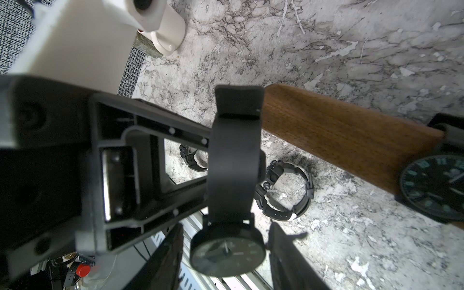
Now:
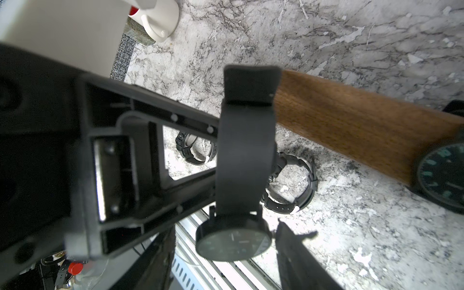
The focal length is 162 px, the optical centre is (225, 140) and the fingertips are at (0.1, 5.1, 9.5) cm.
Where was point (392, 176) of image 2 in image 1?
[379, 185]
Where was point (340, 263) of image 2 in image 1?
[338, 272]
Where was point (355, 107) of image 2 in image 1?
[342, 120]
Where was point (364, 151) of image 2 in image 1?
[352, 161]
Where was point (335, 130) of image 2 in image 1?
[325, 140]
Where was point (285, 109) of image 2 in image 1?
[279, 120]
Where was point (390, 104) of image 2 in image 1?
[374, 117]
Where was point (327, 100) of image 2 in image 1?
[316, 113]
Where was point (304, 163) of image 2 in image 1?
[301, 171]
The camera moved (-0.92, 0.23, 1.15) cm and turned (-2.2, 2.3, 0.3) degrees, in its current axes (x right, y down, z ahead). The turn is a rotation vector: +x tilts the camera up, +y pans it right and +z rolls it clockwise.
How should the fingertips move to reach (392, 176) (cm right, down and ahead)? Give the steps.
Same point in image 1: (379, 185)
Lens distortion: small
With the camera's turn undone = (379, 185) rotated by (2.2, -2.3, -0.3) degrees = (366, 176)
Parallax in x = 366 - 392 = -26 px
Pixels from centre = 366 - 225 = 141 px
Depth = (focal length · move right - pixels from centre · move ahead) / parallax = (162 · (-0.92) - 141 · 1.15) / (-26) = (-149.04 - 162.15) / (-26) = -311.19 / (-26) = 12.0 cm
Right of the camera ≈ 12.4 cm
Down from the camera ≈ 2.4 cm
Offset = (right, down, depth) - fingertips = (12.4, 2.4, 12.0) - (0.1, 5.1, 9.5) = (12.3, -2.7, 2.5) cm
Is that point where the fingertips would close? no
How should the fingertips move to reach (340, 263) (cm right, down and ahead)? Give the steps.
Same point in image 1: (338, 272)
Lens distortion: small
With the camera's turn undone = (338, 272) rotated by (2.2, -2.3, -0.3) degrees = (326, 258)
Parallax in x = 326 - 340 = -14 px
Pixels from centre = 326 - 225 = 101 px
Depth = (focal length · move right - pixels from centre · move ahead) / parallax = (162 · (-0.92) - 101 · 1.15) / (-14) = (-149.04 - 116.15) / (-14) = -265.19 / (-14) = 18.9 cm
Right of the camera ≈ 13.4 cm
Down from the camera ≈ 13.4 cm
Offset = (right, down, depth) - fingertips = (13.4, 13.4, 18.9) - (0.1, 5.1, 9.5) = (13.3, 8.3, 9.4) cm
Is that point where the fingertips would close? no
